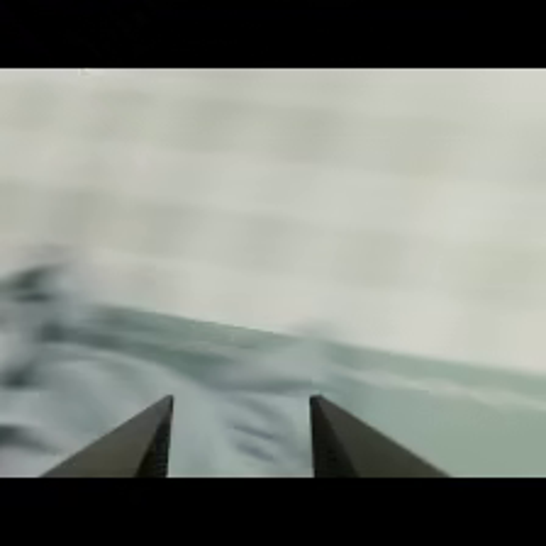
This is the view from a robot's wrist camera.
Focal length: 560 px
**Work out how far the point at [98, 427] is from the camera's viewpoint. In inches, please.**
15

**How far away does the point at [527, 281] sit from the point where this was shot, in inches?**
13

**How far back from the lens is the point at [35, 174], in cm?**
42

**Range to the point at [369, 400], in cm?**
34

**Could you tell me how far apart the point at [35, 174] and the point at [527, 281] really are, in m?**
0.35

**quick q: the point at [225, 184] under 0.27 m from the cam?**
no

